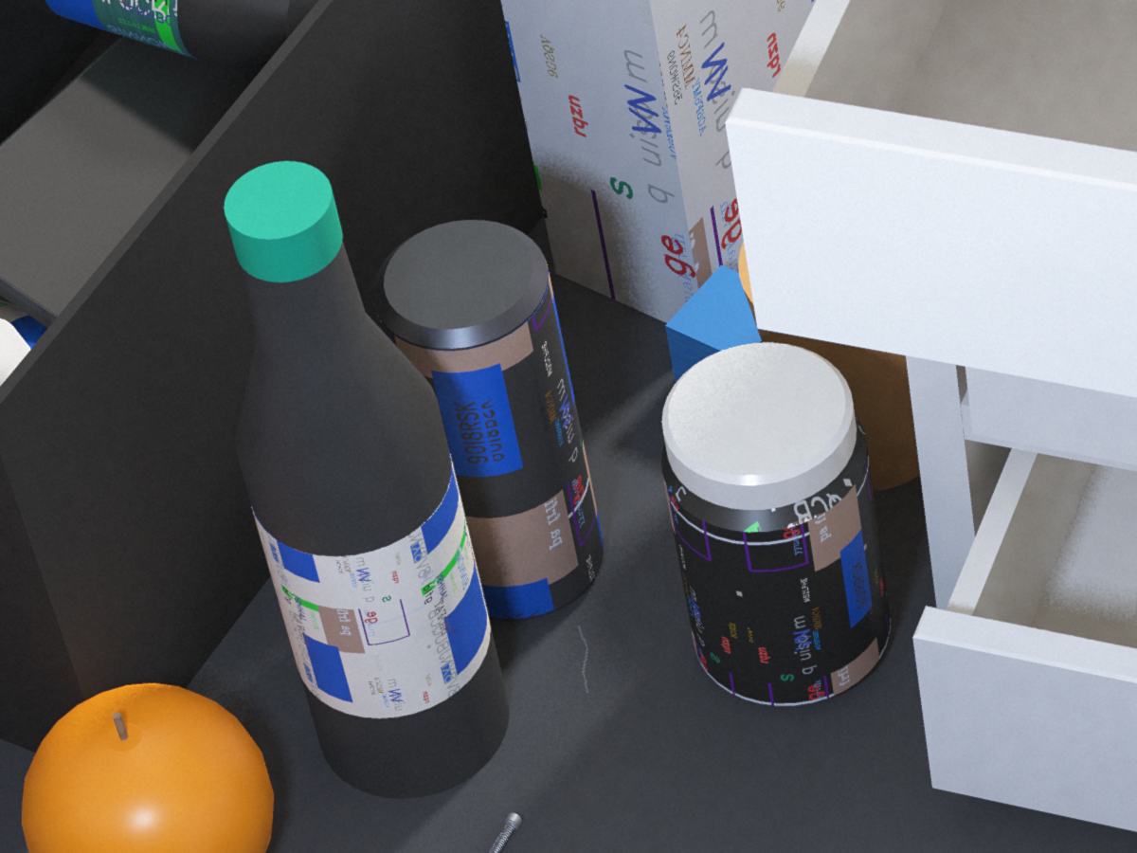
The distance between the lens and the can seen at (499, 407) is 1.4 m.
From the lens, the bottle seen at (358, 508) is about 1.3 m away.
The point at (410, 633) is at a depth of 1.4 m.
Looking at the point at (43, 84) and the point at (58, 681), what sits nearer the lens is the point at (58, 681).
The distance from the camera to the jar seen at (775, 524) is 1.4 m.
